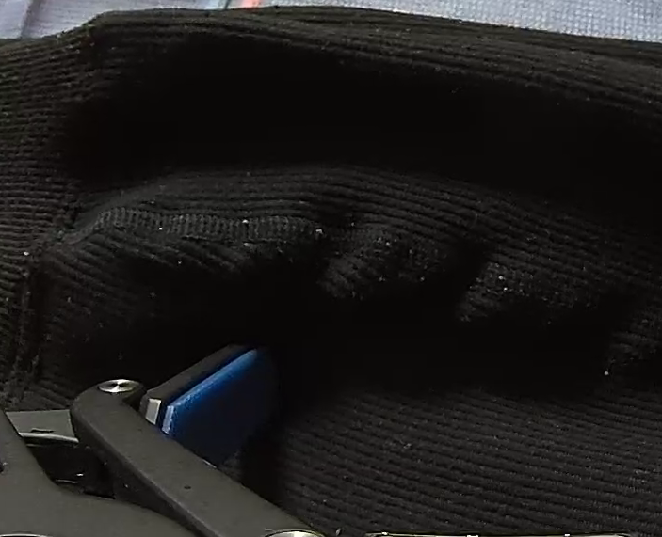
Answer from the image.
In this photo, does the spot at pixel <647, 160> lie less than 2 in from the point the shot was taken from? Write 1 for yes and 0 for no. 0
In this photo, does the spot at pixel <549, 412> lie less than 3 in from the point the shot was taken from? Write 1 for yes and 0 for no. 0
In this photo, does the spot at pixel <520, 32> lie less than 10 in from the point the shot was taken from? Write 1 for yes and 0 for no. 1
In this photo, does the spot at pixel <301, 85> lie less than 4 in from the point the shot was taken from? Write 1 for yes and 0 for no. 0
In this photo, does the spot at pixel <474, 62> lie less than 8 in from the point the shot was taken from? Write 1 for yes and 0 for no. 1
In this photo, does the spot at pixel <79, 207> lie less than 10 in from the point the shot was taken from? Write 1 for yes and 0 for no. 1
